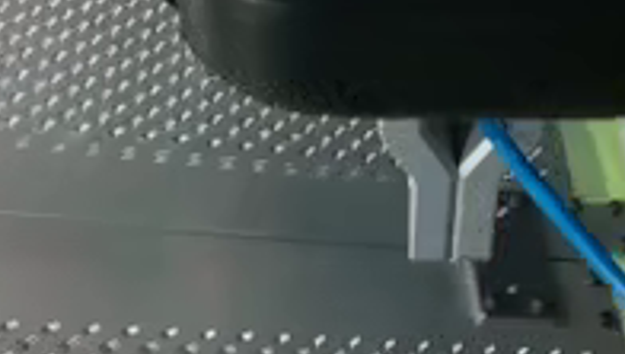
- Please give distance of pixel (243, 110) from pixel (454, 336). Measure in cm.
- Roughly 20.3 centimetres in a straight line.
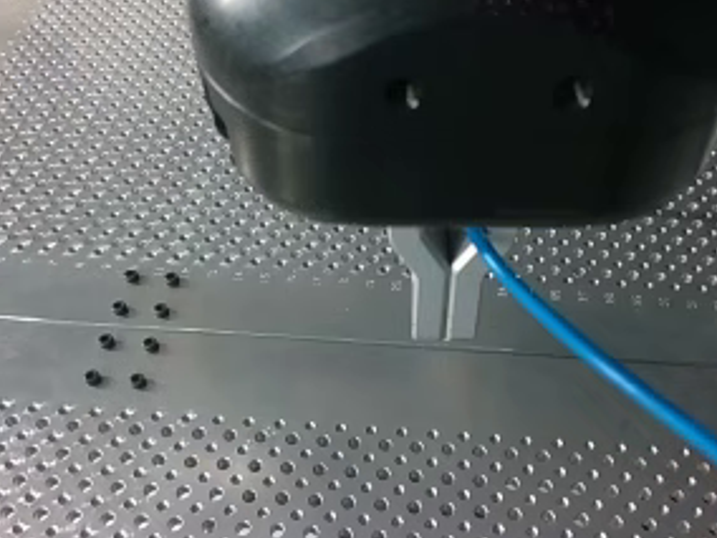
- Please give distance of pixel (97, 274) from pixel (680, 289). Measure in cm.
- Roughly 43.9 centimetres in a straight line.
